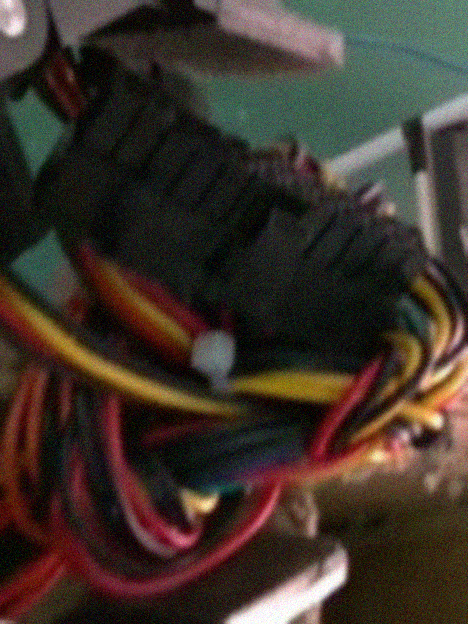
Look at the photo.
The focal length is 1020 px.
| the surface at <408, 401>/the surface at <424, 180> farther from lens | surface at <424, 180> |
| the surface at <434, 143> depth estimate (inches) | 46 |
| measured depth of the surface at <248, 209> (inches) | 5 |
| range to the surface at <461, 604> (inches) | 10 |
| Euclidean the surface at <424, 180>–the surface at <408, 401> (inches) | 41 |
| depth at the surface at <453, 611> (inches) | 10 |
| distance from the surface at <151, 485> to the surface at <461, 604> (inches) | 5 |
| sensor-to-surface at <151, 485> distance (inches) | 5 |
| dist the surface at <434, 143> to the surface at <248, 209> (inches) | 42 |
